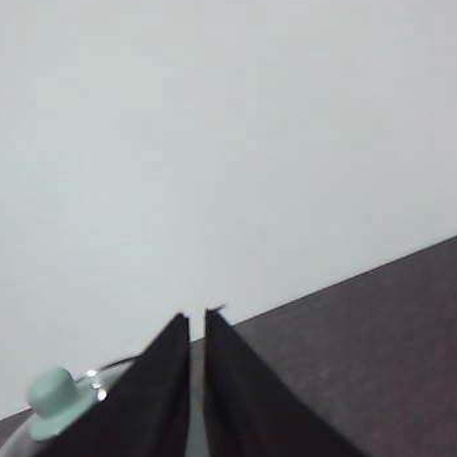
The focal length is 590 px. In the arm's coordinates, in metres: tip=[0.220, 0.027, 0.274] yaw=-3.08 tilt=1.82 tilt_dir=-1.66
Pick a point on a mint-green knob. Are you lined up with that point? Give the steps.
Mint-green knob: at (56, 401)
Where the gripper would land if lowered vertically: below the image
Offset right in the image ~ -0.137 m
Offset up in the image ~ 0.249 m
Image right, in the arm's axes = (cos(yaw), sin(yaw)) = (cos(-3.08), sin(-3.08)) = (-0.998, -0.062)
Image up, in the arm's axes = (-sin(yaw), cos(yaw)) = (0.062, -0.998)
Move = offset right * image right + offset up * image up = -0.137 * (-0.998, -0.062) + 0.249 * (0.062, -0.998) = (0.152, -0.240) m
Goal = tip + move = (0.220, 0.027) + (0.152, -0.240) = (0.372, -0.213) m
Distance to move = sqrt(0.152**2 + (-0.240)**2) = 0.284 m
Lined up (within 0.02 m)? 0.284 >= 0.02, so no
